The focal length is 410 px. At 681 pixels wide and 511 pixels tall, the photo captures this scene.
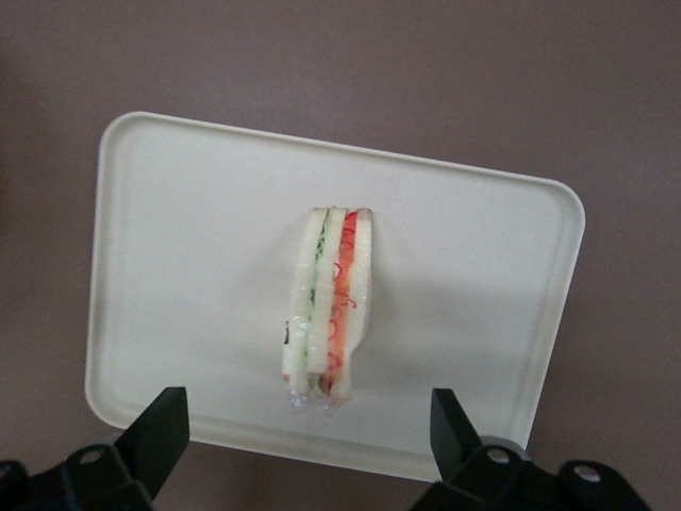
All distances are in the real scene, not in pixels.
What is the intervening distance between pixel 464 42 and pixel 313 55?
112 millimetres

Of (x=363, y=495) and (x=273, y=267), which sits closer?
(x=273, y=267)

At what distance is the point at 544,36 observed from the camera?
11.76 inches

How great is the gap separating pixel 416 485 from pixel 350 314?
0.617ft

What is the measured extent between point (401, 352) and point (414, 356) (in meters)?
0.011

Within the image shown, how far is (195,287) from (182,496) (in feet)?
0.643

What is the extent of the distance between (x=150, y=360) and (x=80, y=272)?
94 millimetres

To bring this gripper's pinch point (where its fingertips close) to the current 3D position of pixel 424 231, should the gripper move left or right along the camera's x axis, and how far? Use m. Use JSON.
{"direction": "right", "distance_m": 0.075}

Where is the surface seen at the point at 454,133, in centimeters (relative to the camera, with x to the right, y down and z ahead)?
(8.4, -9.6, 31.1)

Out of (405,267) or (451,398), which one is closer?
(451,398)

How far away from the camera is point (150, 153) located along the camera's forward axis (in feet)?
1.054

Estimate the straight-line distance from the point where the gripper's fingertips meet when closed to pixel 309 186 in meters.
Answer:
0.193

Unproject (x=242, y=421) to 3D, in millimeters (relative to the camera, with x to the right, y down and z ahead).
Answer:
(-88, 138, 355)

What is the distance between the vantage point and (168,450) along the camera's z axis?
0.436 feet

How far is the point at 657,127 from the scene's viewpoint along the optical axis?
30.6 cm

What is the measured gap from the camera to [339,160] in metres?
0.317

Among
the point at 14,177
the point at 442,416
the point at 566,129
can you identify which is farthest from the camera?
the point at 14,177

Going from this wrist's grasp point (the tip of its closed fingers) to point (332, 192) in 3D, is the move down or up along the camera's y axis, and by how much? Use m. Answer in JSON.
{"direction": "up", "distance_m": 0.106}

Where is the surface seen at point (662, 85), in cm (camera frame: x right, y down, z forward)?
(23.3, -12.8, 30.1)

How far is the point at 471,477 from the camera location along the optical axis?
0.096m

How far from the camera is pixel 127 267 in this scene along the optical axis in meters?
0.337

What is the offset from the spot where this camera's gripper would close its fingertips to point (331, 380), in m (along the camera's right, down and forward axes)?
(0.004, 0.031, 0.123)

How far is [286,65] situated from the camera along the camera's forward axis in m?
0.309

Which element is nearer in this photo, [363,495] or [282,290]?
[282,290]

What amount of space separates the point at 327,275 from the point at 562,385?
8.73 inches

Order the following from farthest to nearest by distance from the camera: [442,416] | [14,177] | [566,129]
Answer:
[14,177]
[566,129]
[442,416]

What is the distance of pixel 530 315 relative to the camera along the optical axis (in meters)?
0.331
